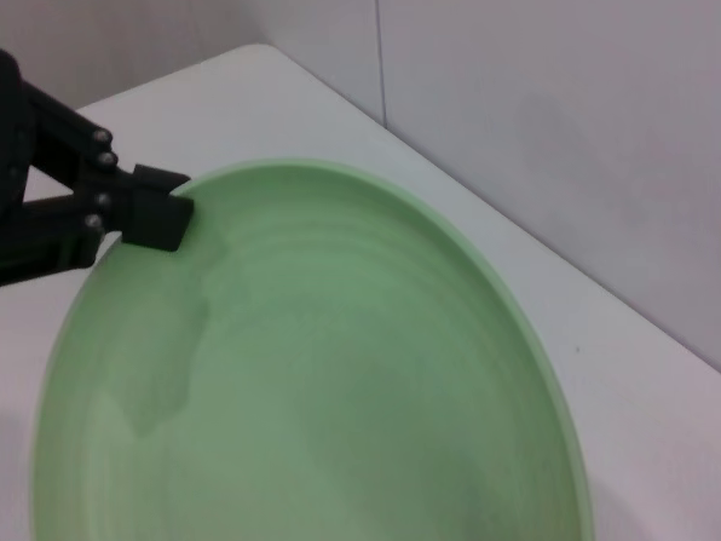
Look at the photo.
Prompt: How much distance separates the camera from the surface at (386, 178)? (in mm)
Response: 589

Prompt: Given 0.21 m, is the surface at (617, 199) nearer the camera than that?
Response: no

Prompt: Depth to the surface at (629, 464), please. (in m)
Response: 0.400

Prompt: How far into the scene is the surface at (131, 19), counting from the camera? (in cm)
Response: 95.2

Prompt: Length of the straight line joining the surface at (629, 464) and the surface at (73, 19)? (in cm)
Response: 84.1

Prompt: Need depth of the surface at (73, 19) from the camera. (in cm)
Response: 92.7

